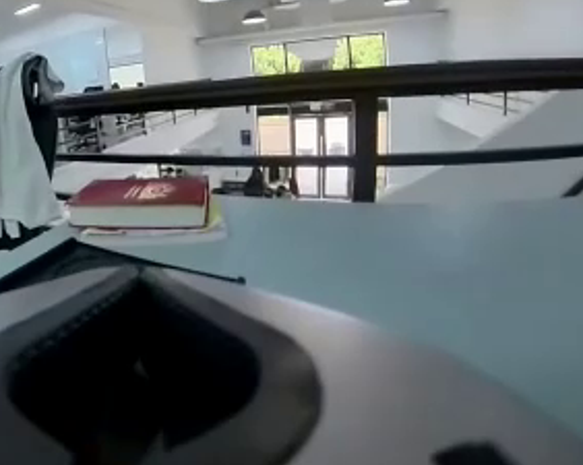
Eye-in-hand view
Please tell me the depth of pixel 385,321 as seen from the camera. Answer in cm. Answer in JSON.

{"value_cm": 42.3}

Seen from the camera, which is farther off, pixel 5,218 or pixel 412,296? Answer in JSON.

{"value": "pixel 5,218"}

depth of pixel 118,65
Answer in cm. Answer in JSON.

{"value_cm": 443.5}

For my depth test, please say which of pixel 379,32 and pixel 106,184 is the farther object. Answer in JSON.

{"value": "pixel 379,32"}

